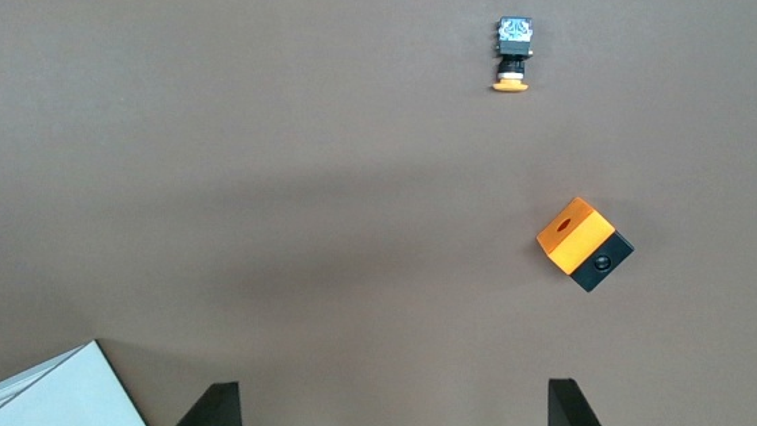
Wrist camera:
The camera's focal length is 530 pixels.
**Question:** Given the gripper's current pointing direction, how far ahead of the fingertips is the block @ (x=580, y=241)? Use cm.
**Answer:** About 39.5 centimeters.

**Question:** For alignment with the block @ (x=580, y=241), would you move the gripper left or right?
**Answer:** Right!

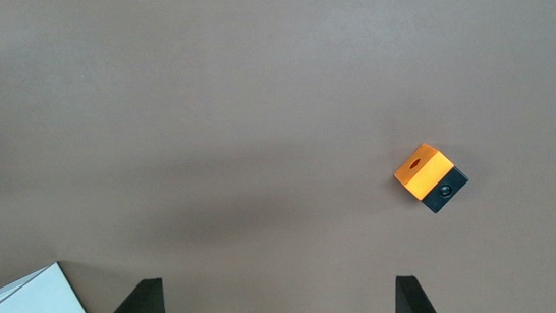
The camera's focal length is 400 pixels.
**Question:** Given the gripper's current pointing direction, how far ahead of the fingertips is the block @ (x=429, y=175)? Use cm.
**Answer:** About 39.8 centimeters.

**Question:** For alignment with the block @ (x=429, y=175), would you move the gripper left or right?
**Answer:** Right!

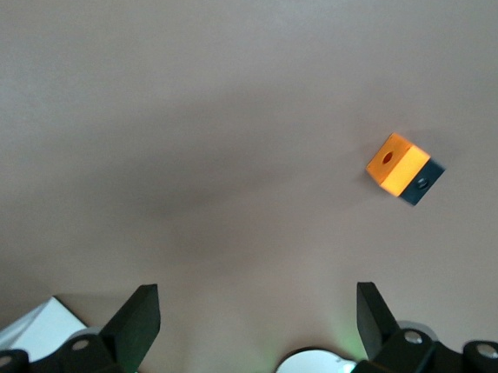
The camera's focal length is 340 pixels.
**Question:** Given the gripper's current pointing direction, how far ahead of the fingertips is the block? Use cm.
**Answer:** About 30.3 centimeters.

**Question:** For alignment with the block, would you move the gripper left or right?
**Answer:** Right!

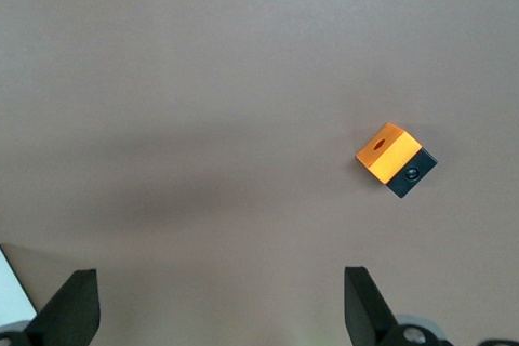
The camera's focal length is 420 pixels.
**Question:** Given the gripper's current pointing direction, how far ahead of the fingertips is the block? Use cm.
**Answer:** About 38.9 centimeters.

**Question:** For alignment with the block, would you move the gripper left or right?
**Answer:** Right!

